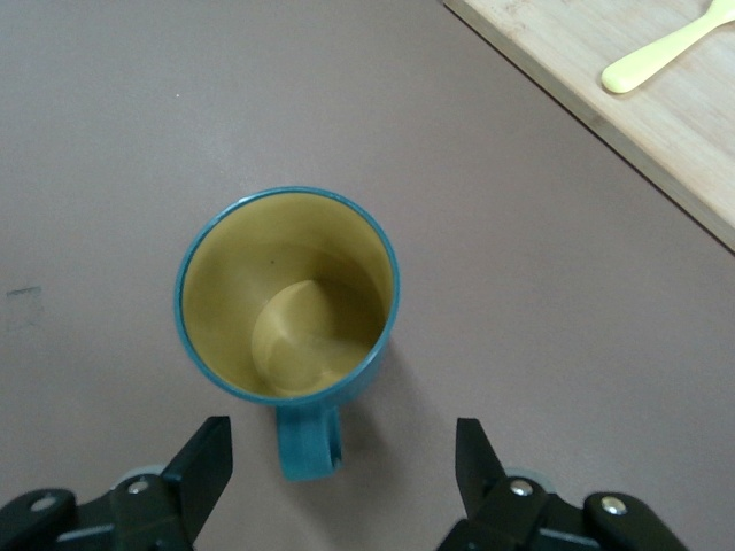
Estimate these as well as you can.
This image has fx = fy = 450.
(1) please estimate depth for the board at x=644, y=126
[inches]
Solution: ~11.2 inches
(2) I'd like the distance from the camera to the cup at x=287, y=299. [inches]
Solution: ~10.1 inches
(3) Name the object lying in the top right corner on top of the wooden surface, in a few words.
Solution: A pale yellow-green utensil
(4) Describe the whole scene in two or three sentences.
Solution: A blue mug with a yellow inside stands on a plain greyish surface, seen from above. A light wooden board with a pale yellow-green utensil on it is at the top right. Two black gripper fingers reach in from the bottom edge.
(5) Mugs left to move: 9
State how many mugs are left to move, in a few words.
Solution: 9 mugs
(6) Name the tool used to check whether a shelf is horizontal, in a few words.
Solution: A spirit level
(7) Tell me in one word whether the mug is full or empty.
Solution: Empty
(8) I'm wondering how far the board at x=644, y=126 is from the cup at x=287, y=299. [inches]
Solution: ~9.9 inches
